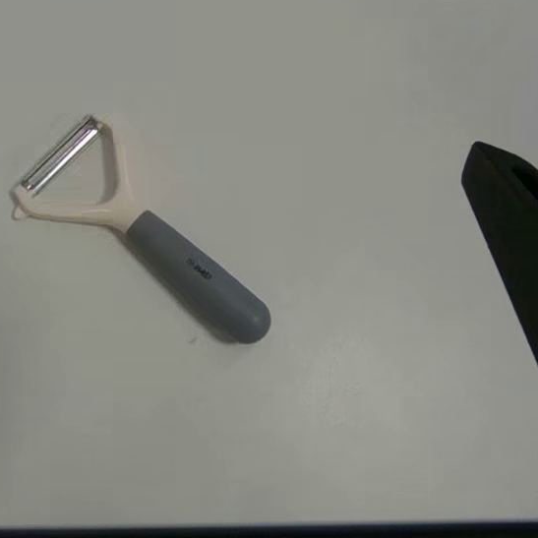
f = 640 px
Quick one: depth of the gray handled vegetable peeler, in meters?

0.308 m.

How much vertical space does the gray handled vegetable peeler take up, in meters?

0.021 m.

